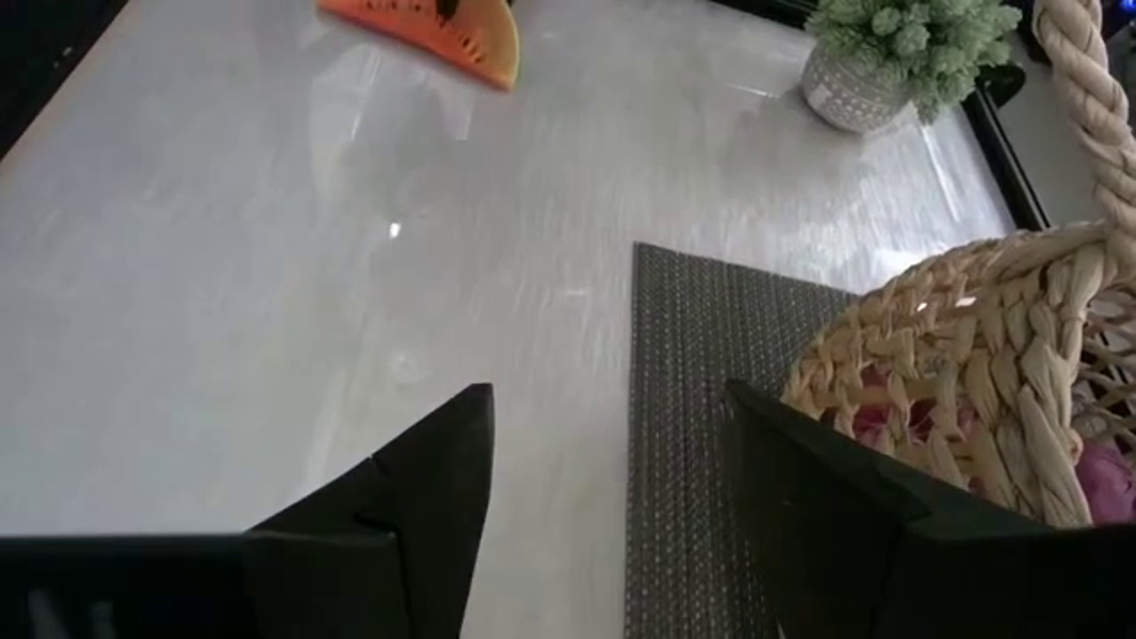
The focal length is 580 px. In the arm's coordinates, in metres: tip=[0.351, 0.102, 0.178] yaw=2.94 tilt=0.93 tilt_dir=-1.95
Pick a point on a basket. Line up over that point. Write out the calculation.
Basket: pixel (1019, 284)
Spot straight below the gripper: (496, 566)
Error right in the image ≈ 0.133 m
Error up in the image ≈ 0.058 m
Image right, in the arm's axes = (cos(yaw), sin(yaw)) = (cos(2.94), sin(2.94)) = (-0.980, 0.200)
Image up, in the arm's axes = (-sin(yaw), cos(yaw)) = (-0.200, -0.980)
Move = error right × image right + error up × image up = 0.133 × (-0.980, 0.200) + 0.058 × (-0.200, -0.980) = (-0.142, -0.030) m
Target = tip + move = (0.351, 0.102) + (-0.142, -0.030) = (0.209, 0.072) m
Distance to move = √((-0.142)² + (-0.030)²) = 0.145 m
Lined up to begin with (within 0.02 m)? 0.145 ≥ 0.02, so no
